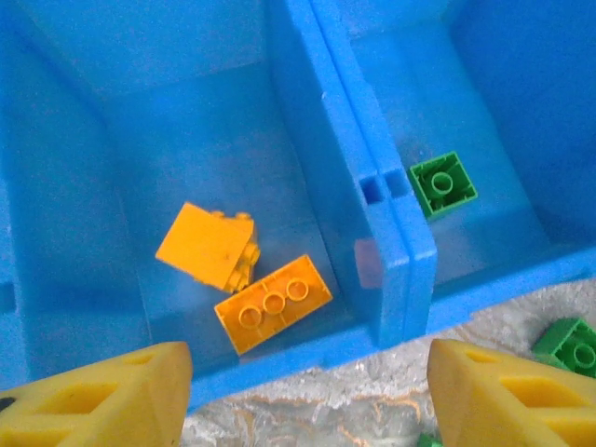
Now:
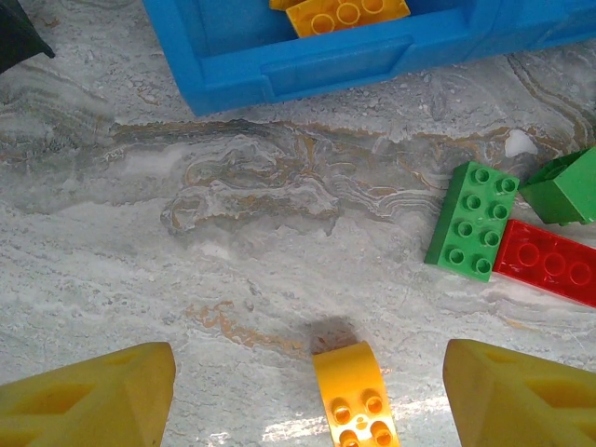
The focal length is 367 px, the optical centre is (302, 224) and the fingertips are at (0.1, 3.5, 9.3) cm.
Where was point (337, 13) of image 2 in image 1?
[263, 303]
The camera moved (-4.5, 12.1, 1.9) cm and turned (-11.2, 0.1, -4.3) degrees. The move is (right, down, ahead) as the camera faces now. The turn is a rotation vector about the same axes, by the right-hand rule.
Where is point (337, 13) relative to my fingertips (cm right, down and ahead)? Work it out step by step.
Match in image 1: (263, 303)
Lens distortion: small
Corrected for the turn = (263, 303) rotated by (11.2, -0.1, 4.3) degrees = (260, 227)
Disparity in y = 227 - 13 = 214 px
Pixels from centre = 227 - 224 = 3 px
Depth = (focal length · move down - pixels from centre · move ahead) / disparity = (367 · 12.1 - 3 · 1.9) / 214 = (4440.7 - 5.7) / 214 = 4435 / 214 = 20.7 cm
Right of the camera = (x - centre x) · depth / focal length = (337 - 302) · 20.7 / 367 = 2.0 cm
Down from the camera = (y - centre y) · depth / focal length = (13 - 224) · 20.7 / 367 = -11.9 cm
From the fingertips = (right, down, depth) - fingertips = (2.0, -11.9, 20.7) - (0.1, 3.5, 9.3) = (1.9, -15.4, 11.4) cm
Would the fingertips close on that exact spot? no
